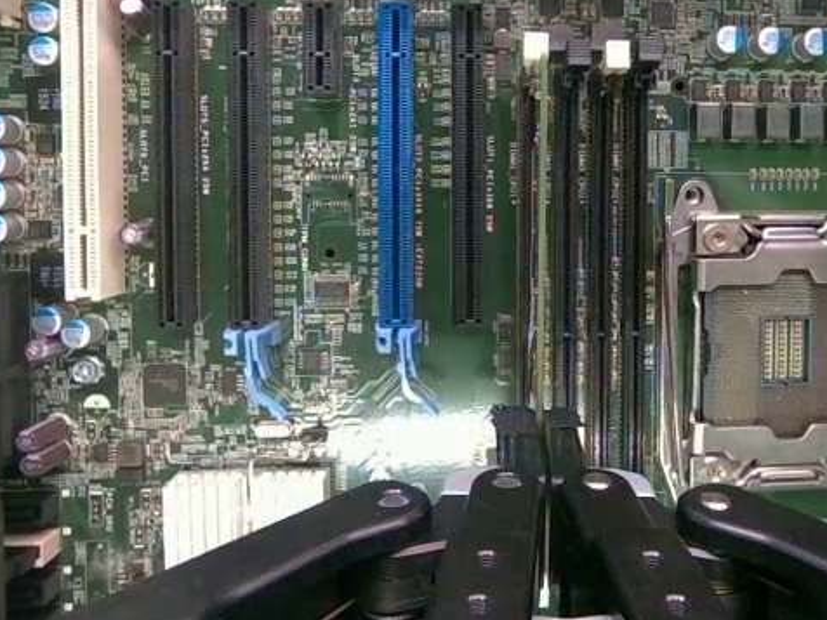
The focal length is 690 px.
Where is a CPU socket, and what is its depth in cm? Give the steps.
Pixel: (786, 377)
Endpoints: (789, 486), (792, 213)
Span in pixels = sqrt((792 - 789)^2 + (486 - 213)^2) = 273 px
True span: about 8.2 cm
Depth = focal length * true span / span in pixels = 690 * 8.2 / 273 = 20.7 cm
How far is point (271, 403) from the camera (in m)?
0.183
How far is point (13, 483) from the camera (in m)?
0.192
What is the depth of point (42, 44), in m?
0.182
